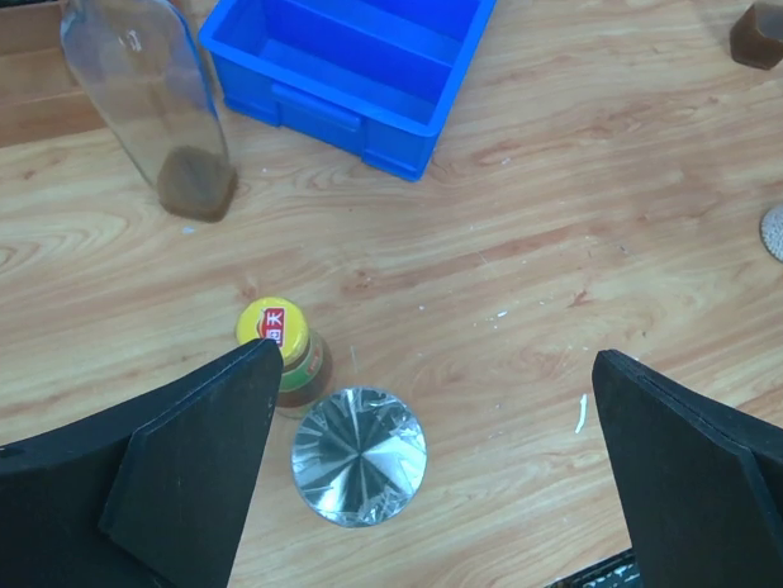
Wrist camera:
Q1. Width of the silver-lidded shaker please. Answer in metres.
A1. ~0.067 m

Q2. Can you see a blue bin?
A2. Yes

